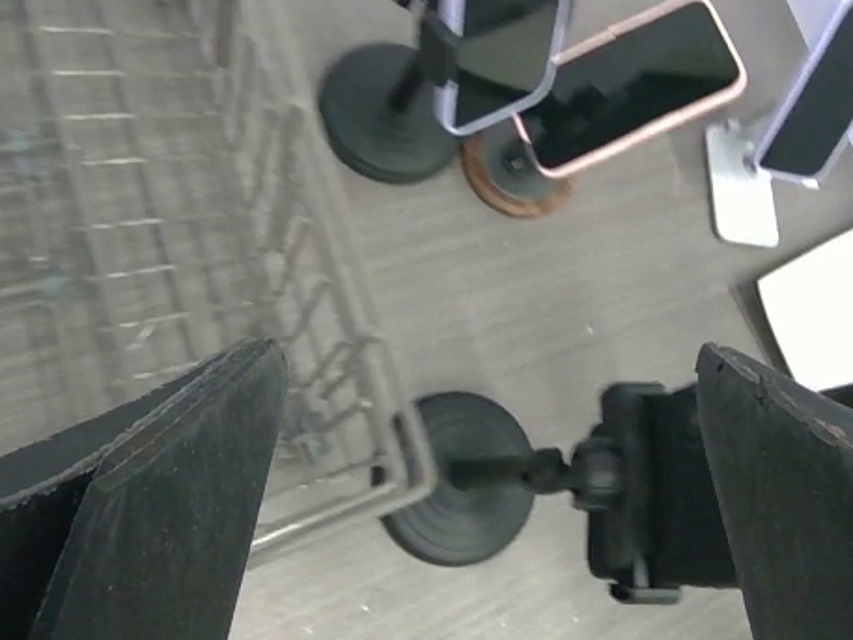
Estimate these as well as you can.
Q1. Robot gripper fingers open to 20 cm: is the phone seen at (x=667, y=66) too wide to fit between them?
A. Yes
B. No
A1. B.

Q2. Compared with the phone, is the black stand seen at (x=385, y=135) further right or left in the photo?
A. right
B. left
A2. B.

